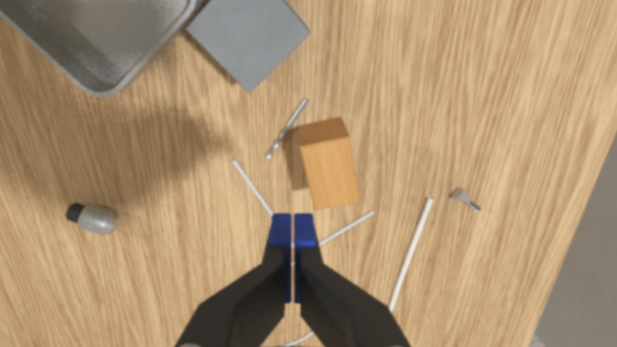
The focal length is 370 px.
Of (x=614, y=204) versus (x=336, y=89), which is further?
(x=614, y=204)

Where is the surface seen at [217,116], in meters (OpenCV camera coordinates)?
(-0.078, -0.048, 0.313)

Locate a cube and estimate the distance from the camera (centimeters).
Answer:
[249, 26], 23.3 centimeters

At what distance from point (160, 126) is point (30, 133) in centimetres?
11.6

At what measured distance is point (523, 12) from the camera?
0.955 ft

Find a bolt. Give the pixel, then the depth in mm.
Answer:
[462, 196], 343 mm

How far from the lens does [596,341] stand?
0.650 meters

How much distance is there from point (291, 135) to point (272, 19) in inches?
4.37

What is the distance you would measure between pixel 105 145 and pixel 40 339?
0.278 metres

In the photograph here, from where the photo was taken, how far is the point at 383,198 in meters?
0.354

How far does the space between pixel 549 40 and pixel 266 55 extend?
0.720 ft

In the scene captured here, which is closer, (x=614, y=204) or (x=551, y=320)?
(x=614, y=204)

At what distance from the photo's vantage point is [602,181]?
2.114 feet

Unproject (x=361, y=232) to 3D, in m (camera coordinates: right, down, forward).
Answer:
(0.051, 0.058, 0.369)

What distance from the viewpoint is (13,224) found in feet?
1.147

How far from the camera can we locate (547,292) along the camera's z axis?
1.348 feet

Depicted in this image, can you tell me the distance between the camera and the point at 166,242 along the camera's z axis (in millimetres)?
366

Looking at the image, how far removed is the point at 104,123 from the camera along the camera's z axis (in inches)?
12.25

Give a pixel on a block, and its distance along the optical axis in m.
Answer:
(329, 163), 0.280 m

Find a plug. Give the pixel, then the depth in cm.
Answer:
(92, 218), 32.5 cm
